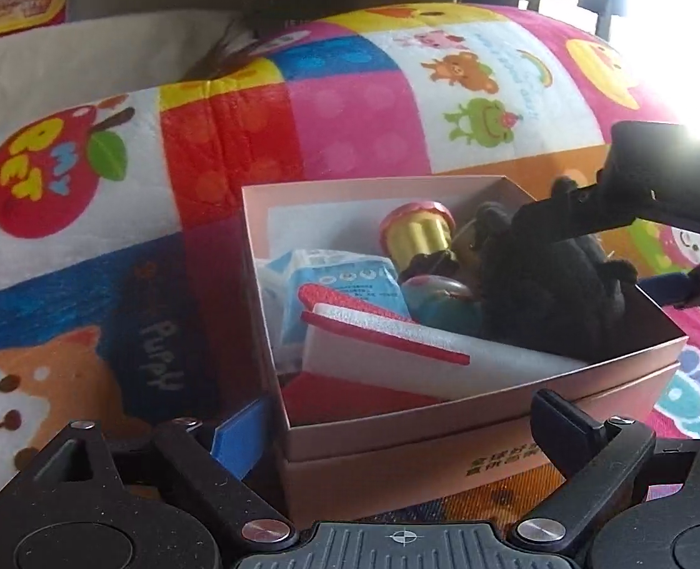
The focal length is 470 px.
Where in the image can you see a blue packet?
(340, 284)

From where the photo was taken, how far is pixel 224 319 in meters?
0.287

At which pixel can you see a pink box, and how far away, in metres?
(464, 433), 0.161 metres

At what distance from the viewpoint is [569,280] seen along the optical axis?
20.4cm

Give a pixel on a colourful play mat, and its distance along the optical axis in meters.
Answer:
(339, 120), 0.336 meters

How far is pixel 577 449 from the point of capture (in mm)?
105

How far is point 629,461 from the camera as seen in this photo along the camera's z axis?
0.073m

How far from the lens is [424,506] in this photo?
0.185 m

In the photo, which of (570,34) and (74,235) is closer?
(74,235)

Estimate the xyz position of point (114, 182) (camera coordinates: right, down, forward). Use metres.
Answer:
(-0.173, -0.073, 0.305)

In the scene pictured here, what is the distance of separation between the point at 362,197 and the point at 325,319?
147mm

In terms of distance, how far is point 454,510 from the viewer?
18.3cm

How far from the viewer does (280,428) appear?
5.49 inches

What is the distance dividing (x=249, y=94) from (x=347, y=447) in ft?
0.894

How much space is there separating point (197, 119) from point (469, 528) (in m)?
0.325

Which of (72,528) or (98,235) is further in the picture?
(98,235)

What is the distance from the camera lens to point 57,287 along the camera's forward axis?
0.294 metres

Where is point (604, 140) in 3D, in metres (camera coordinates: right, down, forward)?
(0.251, -0.146, 0.402)

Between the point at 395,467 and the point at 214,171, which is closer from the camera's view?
the point at 395,467

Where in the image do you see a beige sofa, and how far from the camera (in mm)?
(27, 76), 685 mm

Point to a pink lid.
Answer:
(407, 210)

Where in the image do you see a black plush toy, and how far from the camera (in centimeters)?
[545, 295], 20.8 centimeters

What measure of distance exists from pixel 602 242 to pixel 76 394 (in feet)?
1.429
